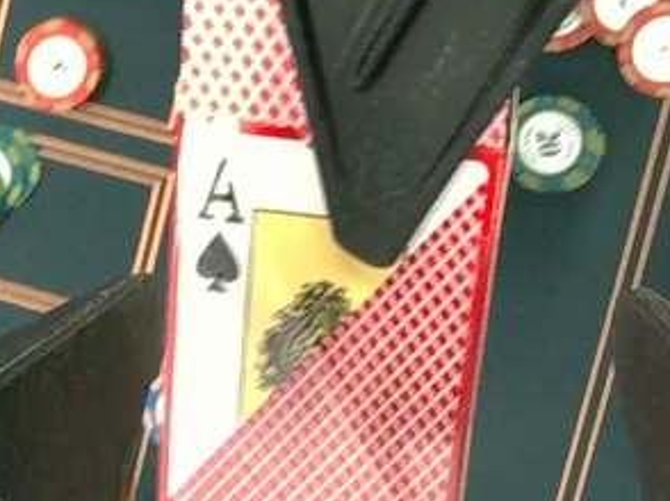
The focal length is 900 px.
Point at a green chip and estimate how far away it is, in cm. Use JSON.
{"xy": [559, 133], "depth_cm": 38.2}
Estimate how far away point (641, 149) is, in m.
0.391
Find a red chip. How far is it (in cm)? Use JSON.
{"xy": [58, 55], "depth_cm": 40.4}
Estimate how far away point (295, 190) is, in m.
0.179
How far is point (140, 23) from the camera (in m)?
0.412
